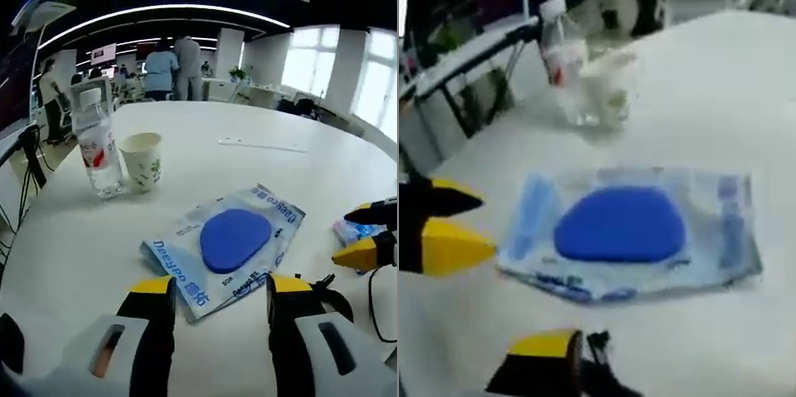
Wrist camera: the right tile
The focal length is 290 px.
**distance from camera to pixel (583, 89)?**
336 mm

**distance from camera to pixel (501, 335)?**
212 mm

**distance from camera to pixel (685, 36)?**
617 mm

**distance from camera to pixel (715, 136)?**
297 mm

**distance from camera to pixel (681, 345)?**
163 mm

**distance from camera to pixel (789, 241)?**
182 mm

